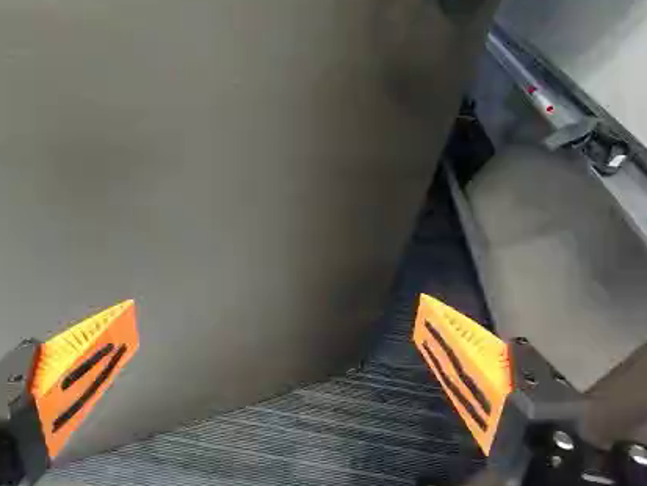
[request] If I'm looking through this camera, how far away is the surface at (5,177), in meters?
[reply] Somewhere near 0.364 meters.
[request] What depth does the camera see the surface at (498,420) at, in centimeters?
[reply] Estimated at 13.1 centimeters.
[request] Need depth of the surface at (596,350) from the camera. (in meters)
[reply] 1.013 meters or so.
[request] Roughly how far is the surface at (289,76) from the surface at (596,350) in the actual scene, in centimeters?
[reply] Looks like 101.0 centimeters.
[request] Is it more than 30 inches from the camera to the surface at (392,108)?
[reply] No.
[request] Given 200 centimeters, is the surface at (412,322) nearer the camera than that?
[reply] Yes.
